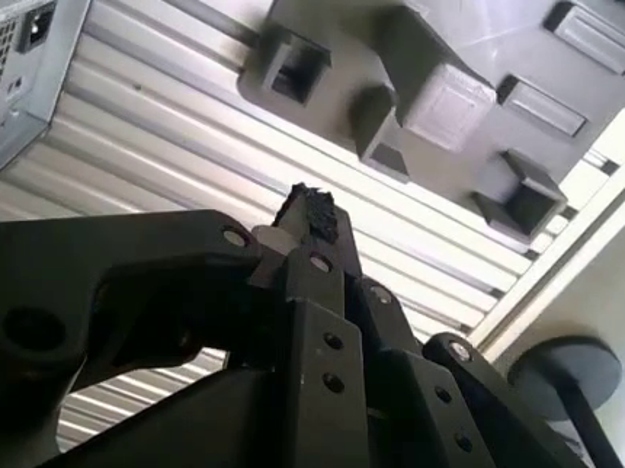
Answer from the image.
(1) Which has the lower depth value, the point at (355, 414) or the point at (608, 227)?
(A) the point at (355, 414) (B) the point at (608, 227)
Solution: A
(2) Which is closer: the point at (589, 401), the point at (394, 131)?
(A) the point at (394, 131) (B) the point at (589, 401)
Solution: A
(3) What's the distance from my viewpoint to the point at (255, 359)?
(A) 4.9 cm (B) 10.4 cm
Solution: B
